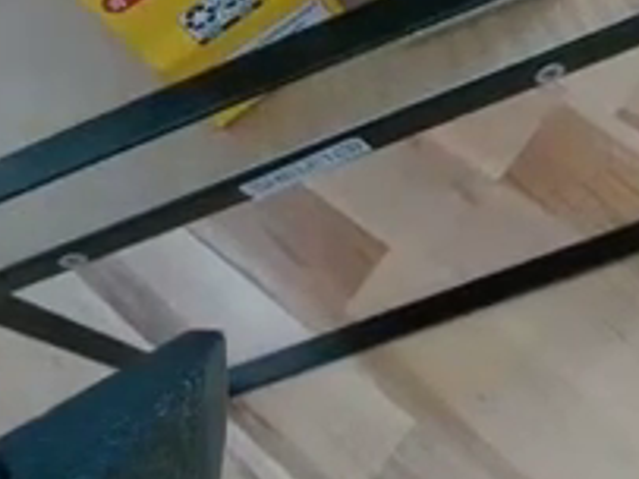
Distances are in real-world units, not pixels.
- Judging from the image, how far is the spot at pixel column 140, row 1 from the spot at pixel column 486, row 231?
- Around 204 millimeters, point to point.
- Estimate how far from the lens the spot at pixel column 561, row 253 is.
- Roughly 362 millimeters.
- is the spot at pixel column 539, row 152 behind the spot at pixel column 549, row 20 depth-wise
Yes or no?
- yes
